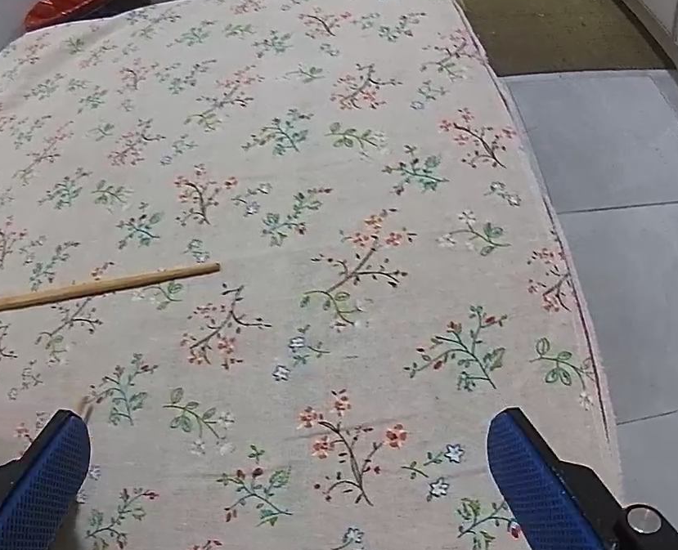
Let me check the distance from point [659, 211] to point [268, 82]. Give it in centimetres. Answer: around 56.1 cm
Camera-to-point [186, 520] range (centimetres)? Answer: around 22.5 cm
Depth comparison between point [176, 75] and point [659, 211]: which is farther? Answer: point [659, 211]
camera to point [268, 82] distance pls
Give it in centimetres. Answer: around 39.7 cm
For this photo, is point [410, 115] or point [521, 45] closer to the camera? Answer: point [410, 115]
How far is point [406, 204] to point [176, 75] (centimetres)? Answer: around 27.7 cm
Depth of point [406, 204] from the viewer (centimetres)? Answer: around 30.4 cm
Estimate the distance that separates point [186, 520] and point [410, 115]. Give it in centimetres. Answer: around 29.5 cm
